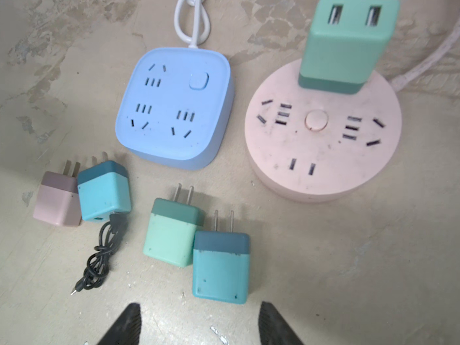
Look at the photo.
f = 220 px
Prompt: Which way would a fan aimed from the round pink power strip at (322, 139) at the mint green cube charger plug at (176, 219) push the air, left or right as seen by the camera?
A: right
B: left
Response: B

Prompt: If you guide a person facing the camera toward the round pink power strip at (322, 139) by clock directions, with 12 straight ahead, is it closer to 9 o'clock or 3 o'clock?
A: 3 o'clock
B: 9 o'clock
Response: B

